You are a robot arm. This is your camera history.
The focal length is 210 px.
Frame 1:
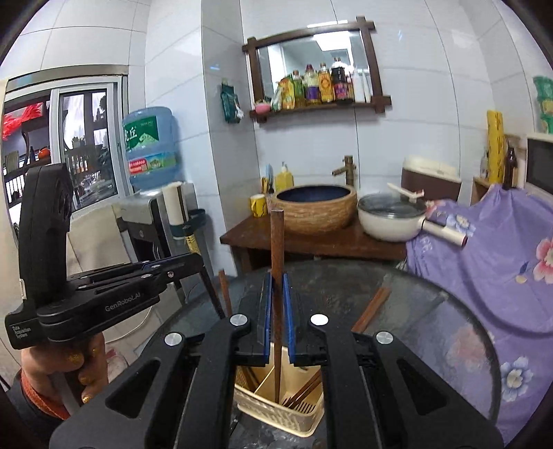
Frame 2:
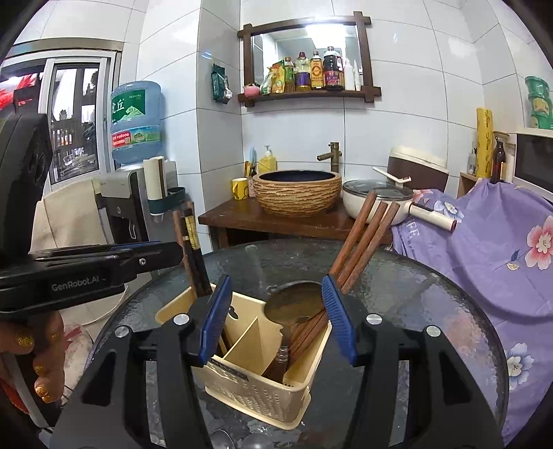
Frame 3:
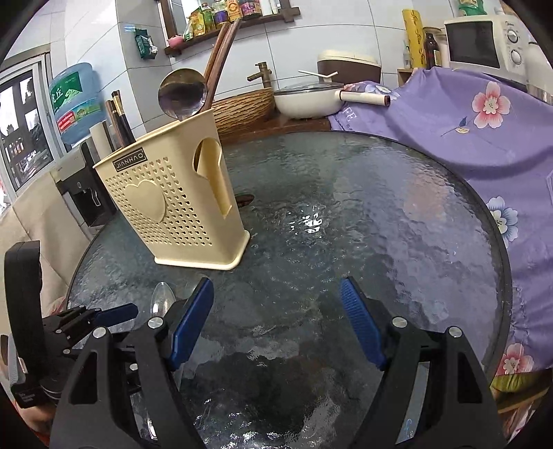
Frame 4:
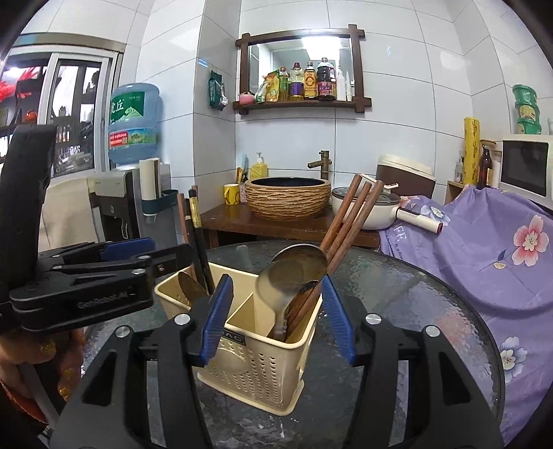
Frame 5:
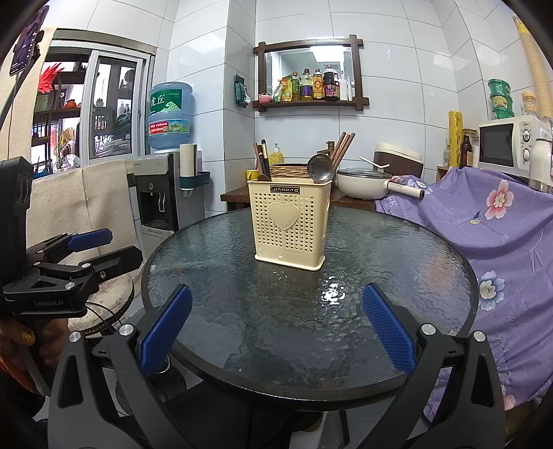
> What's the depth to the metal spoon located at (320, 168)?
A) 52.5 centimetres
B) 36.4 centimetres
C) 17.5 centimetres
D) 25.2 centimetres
B
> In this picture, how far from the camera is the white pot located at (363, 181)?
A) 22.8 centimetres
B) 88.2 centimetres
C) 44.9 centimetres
B
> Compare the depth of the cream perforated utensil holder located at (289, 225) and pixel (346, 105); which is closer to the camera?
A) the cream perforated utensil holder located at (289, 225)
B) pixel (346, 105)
A
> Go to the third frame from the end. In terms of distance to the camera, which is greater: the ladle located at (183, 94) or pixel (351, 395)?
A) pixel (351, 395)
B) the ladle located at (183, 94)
B
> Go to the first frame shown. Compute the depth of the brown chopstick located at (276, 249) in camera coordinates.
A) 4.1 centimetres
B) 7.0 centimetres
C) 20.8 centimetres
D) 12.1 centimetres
D
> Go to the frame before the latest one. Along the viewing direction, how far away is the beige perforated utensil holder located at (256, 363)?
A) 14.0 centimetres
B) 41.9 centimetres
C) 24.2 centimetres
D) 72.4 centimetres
A
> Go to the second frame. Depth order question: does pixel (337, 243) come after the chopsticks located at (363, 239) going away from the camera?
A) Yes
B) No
A
